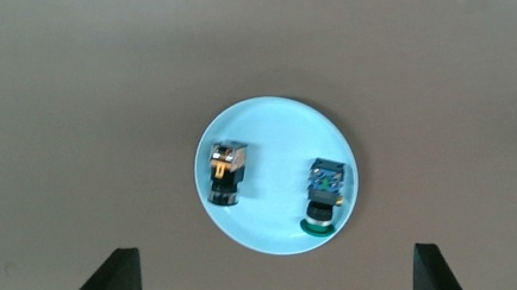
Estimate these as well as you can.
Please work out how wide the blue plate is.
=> Close to 17.8 cm.
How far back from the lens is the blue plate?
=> Depth: 50.4 cm.
